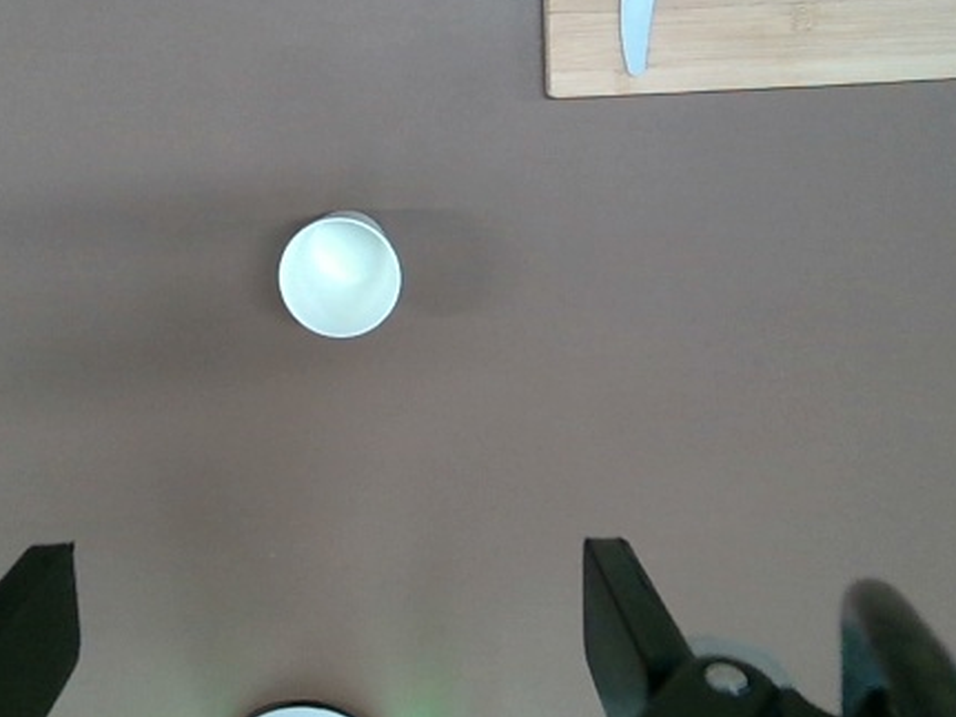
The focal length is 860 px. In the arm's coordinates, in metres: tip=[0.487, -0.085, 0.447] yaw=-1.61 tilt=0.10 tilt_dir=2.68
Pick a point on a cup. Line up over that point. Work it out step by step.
Cup: at (340, 269)
Going straight down, the gripper lands at: (391, 192)
Offset right in the image ≈ -0.034 m
Offset up in the image ≈ -0.047 m
Image right, in the arm's axes = (cos(yaw), sin(yaw)) = (cos(-1.61), sin(-1.61)) = (-0.039, -0.999)
Image up, in the arm's axes = (-sin(yaw), cos(yaw)) = (0.999, -0.039)
Move = offset right · image right + offset up · image up = -0.034 · (-0.039, -0.999) + (-0.047) · (0.999, -0.039) = (-0.046, 0.036) m
New position = tip + move = (0.487, -0.085) + (-0.046, 0.036) = (0.441, -0.049) m
Length of the move = √((-0.046)² + 0.036²) = 0.058 m
Already lined up (within 0.02 m)? 0.058 ≥ 0.02, so no
